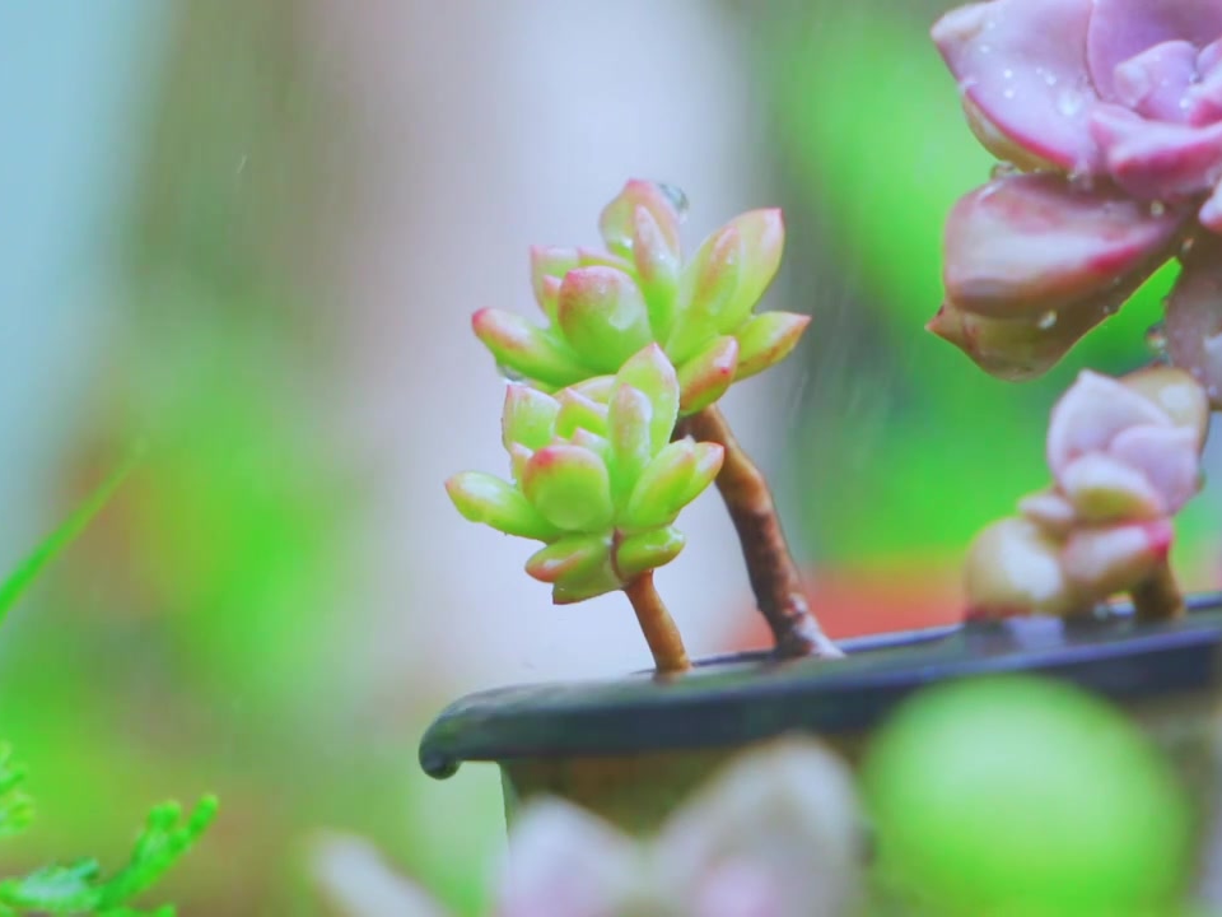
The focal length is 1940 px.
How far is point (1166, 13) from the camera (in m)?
0.223
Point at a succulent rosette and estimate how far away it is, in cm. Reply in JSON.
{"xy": [649, 302], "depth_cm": 24.2}
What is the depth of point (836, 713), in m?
0.185
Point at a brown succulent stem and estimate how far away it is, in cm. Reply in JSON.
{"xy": [761, 541], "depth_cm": 25.4}
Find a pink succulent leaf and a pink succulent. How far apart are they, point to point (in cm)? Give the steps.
Pink succulent leaf: pixel (1049, 245), depth ~ 21.4 cm
Pink succulent: pixel (1096, 498), depth ~ 19.6 cm
Gap in the image plane ~ 2.8 cm
Depth gap = 21.4 - 19.6 = 1.8 cm
Distance = sqrt(gap in the image plane**2 + depth gap**2) = sqrt(2.8**2 + 1.8**2) = 3.3 cm
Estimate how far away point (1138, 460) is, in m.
0.197
